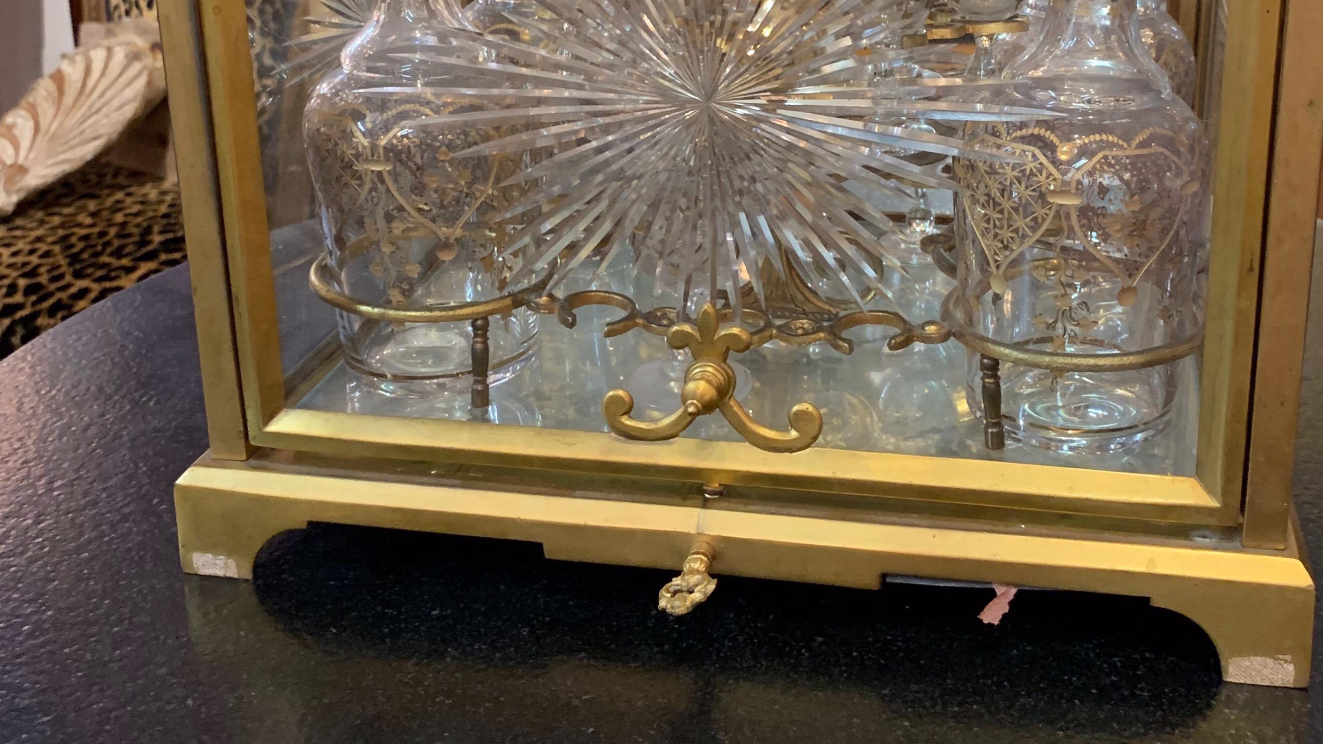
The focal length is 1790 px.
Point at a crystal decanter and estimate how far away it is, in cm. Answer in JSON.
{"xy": [1088, 151], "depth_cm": 53.6}
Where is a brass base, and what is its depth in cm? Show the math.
Position in the image: (782, 545)
Opposite edges: (178, 489), (1314, 602)
Apparent size = √((1314 - 178)² + (602 - 489)²) = 1142 px
Actual size ≈ 34.6 cm
Distance from the camera = focal length · actual size / apparent size = 1790 · 34.6 / 1142 = 54.2 cm
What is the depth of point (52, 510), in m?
0.634
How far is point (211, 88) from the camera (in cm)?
55.6
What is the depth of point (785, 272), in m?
0.579
